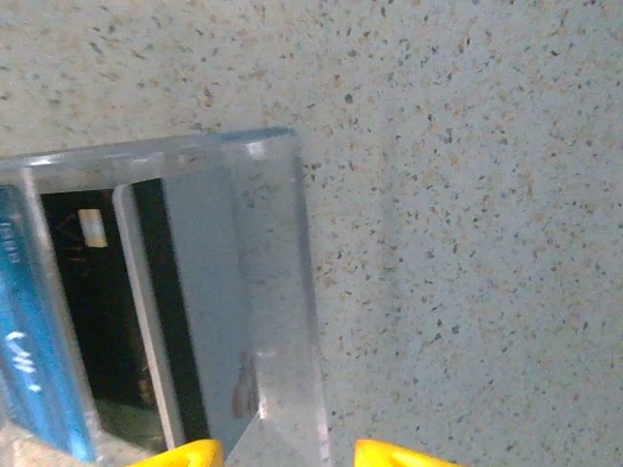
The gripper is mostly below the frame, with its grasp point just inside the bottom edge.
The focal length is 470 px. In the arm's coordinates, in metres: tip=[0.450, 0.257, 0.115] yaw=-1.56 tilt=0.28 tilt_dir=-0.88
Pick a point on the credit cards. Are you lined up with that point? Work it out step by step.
Credit cards: at (13, 333)
Where the gripper would land: (238, 324)
Error right in the picture ≈ -0.072 m
Error up in the picture ≈ 0.007 m
Picture right, in the arm's axes = (cos(yaw), sin(yaw)) = (cos(-1.56), sin(-1.56)) = (0.011, -1.000)
Picture up, in the arm's axes = (-sin(yaw), cos(yaw)) = (1.000, 0.011)
Move = error right × picture right + error up × picture up = -0.072 × (0.011, -1.000) + 0.007 × (1.000, 0.011) = (0.006, 0.072) m
Goal = tip + move = (0.450, 0.257) + (0.006, 0.072) = (0.456, 0.329) m
Length of the move = √(0.006² + 0.072²) = 0.072 m
Lined up (within 0.02 m)? 0.072 ≥ 0.02, so no
